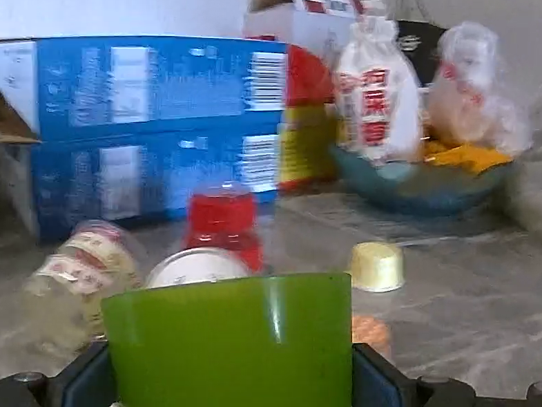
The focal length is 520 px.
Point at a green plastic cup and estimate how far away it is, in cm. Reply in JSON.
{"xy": [235, 376], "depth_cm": 11.5}
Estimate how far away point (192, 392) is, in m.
0.117
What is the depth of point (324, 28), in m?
0.825
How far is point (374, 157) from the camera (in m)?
0.569
